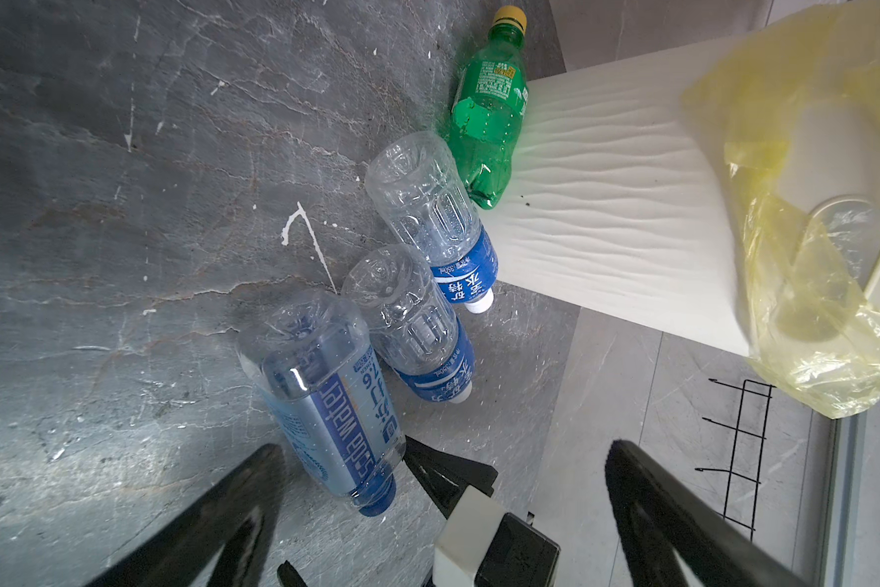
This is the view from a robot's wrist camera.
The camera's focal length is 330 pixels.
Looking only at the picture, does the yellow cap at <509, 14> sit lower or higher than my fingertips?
higher

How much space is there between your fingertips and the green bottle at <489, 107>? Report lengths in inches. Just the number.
9.4

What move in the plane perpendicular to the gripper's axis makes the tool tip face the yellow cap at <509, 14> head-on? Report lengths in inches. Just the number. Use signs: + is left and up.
-2.2, 5.8

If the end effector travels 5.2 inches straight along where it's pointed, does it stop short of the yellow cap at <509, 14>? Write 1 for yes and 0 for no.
1

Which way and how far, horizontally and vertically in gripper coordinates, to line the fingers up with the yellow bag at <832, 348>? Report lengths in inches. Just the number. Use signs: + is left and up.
-8.7, -1.3

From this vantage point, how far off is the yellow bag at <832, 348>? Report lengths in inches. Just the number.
7.4

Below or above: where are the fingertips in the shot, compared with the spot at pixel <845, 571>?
above

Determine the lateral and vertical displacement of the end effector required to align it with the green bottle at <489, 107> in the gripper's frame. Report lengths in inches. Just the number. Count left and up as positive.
-1.4, 3.2

